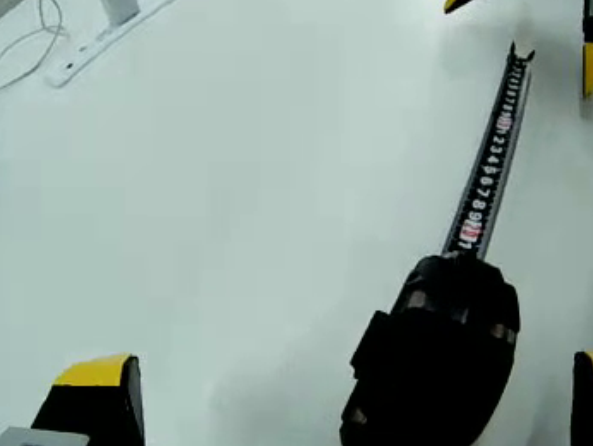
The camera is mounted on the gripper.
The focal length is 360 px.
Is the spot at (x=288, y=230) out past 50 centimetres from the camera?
no
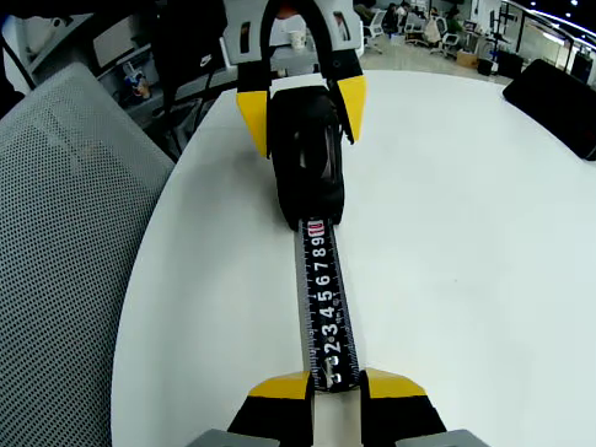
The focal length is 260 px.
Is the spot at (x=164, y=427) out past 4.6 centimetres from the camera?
yes
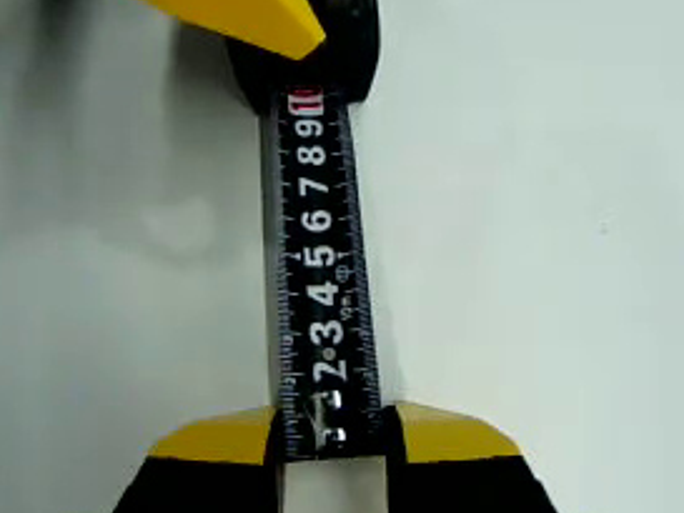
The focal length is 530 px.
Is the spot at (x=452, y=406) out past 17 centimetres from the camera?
no
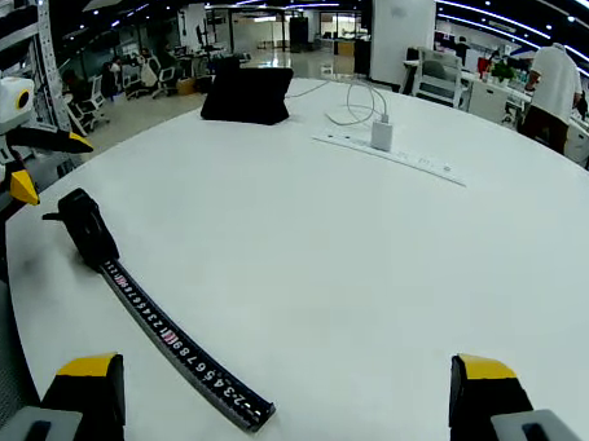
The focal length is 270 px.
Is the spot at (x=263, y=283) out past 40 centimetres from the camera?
no
